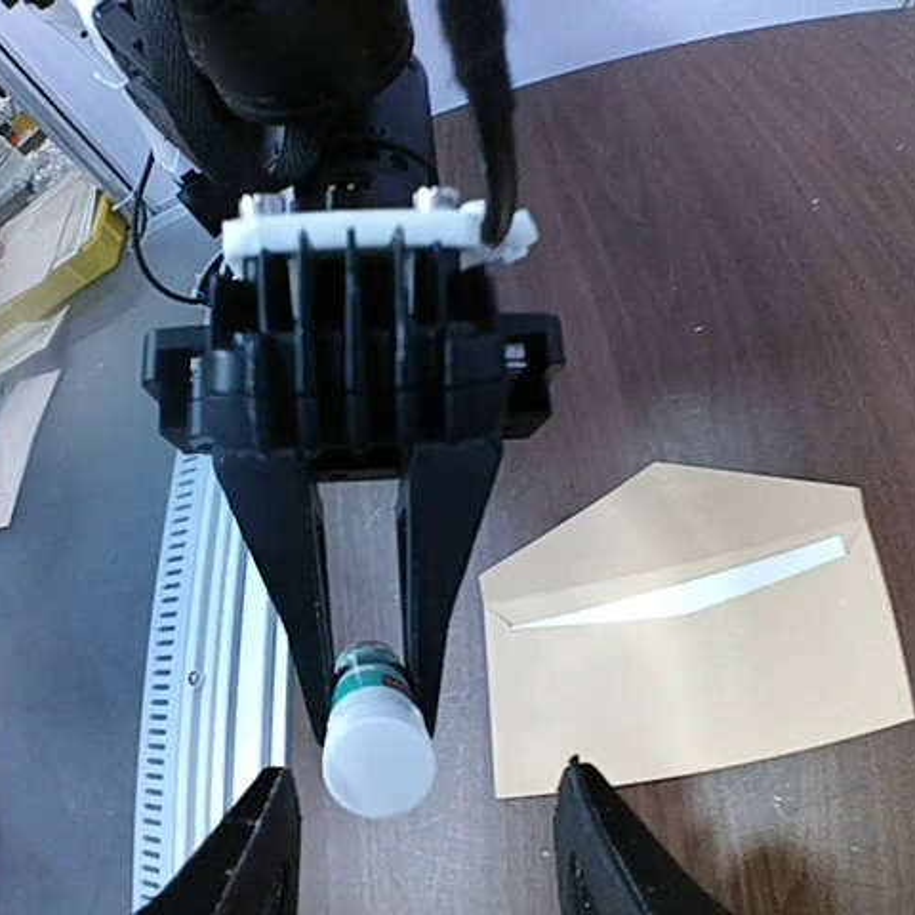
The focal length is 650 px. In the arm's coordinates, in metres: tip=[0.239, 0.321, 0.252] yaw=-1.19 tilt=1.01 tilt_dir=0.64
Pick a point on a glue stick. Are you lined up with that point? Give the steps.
Glue stick: at (380, 763)
Going straight down, the gripper lands at: (447, 800)
Gap right in the picture: about -0.010 m
Gap up in the picture: about 0.006 m
Picture right, in the arm's axes = (cos(yaw), sin(yaw)) = (cos(-1.19), sin(-1.19)) = (0.372, -0.928)
Picture up, in the arm's axes = (-sin(yaw), cos(yaw)) = (0.928, 0.372)
Move = gap right * picture right + gap up * picture up = -0.010 * (0.372, -0.928) + 0.006 * (0.928, 0.372) = (0.002, 0.012) m
Goal = tip + move = (0.239, 0.321) + (0.002, 0.012) = (0.241, 0.333) m
Distance to move = sqrt(0.002^2 + 0.012^2) = 0.012 m
Lined up (within 0.02 m)? 0.012 < 0.02, so yes
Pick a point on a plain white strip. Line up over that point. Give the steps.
Plain white strip: at (685, 599)
Going straight down, the gripper lands at: (447, 800)
Gap right in the picture: about 0.050 m
Gap up in the picture: about 0.095 m
Picture right, in the arm's axes = (cos(yaw), sin(yaw)) = (cos(-1.19), sin(-1.19)) = (0.372, -0.928)
Picture up, in the arm's axes = (-sin(yaw), cos(yaw)) = (0.928, 0.372)
Move = gap right * picture right + gap up * picture up = 0.050 * (0.372, -0.928) + 0.095 * (0.928, 0.372) = (0.107, -0.011) m
Goal = tip + move = (0.239, 0.321) + (0.107, -0.011) = (0.346, 0.310) m
Distance to move = sqrt(0.107^2 + (-0.011)^2) = 0.108 m
Already lined up (within 0.02 m)? 0.108 >= 0.02, so no
